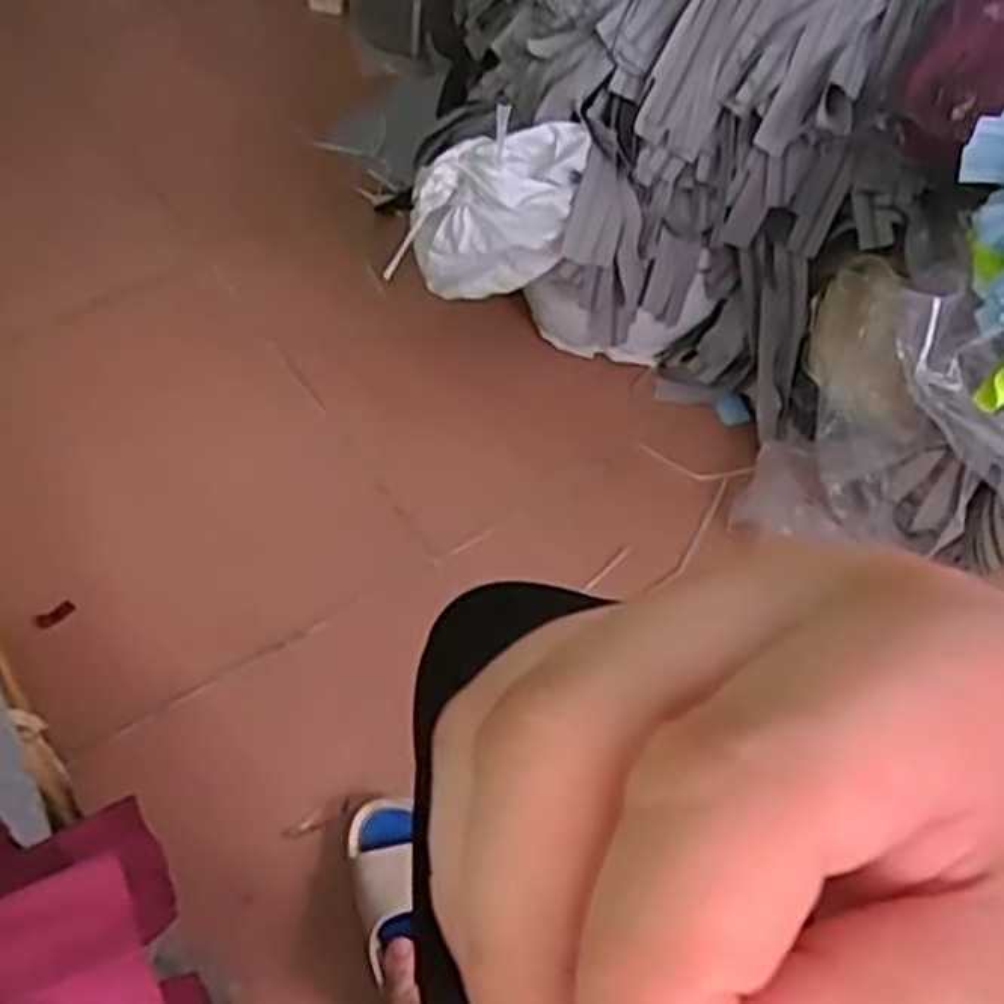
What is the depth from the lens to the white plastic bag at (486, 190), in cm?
118.4
